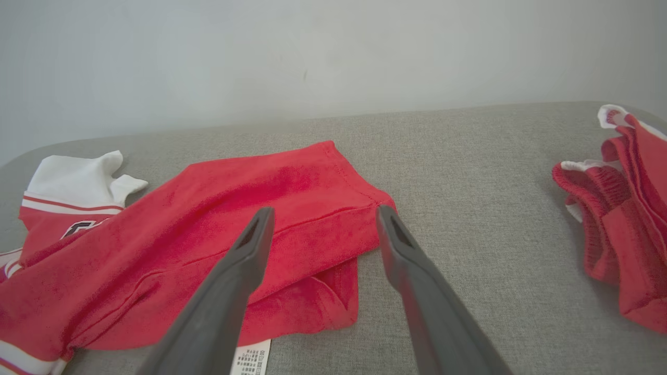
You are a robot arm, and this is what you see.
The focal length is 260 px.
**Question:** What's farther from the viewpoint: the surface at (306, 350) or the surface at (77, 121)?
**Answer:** Farther: the surface at (77, 121)

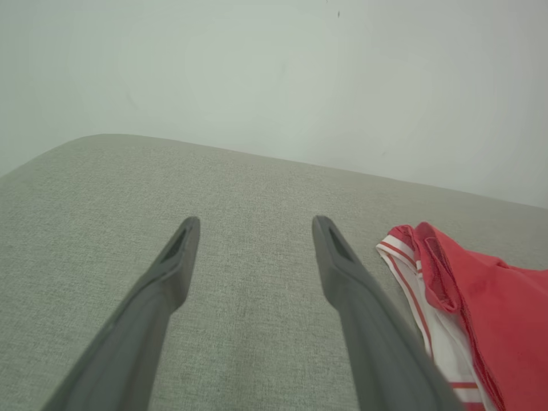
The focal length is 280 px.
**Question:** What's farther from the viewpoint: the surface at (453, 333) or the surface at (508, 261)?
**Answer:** Farther: the surface at (508, 261)

